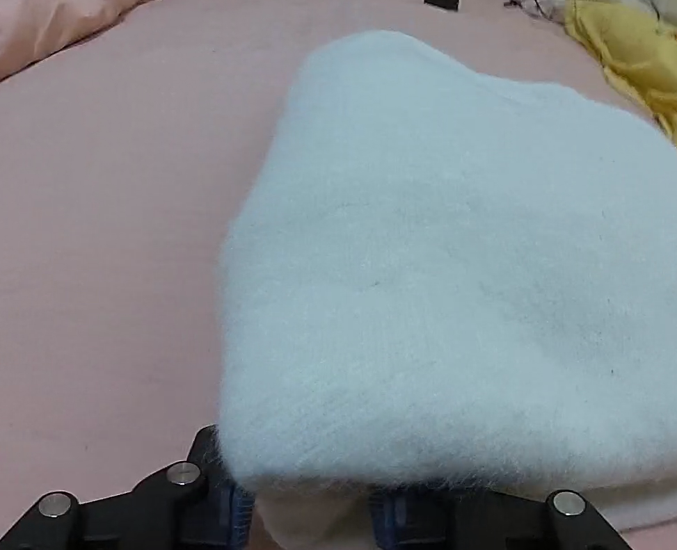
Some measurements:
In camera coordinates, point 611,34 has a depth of 0.512 meters.
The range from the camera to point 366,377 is 0.070 meters.
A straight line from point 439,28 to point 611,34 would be 0.304 meters long.
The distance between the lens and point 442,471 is 0.069 meters.
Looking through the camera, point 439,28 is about 0.542 meters away.
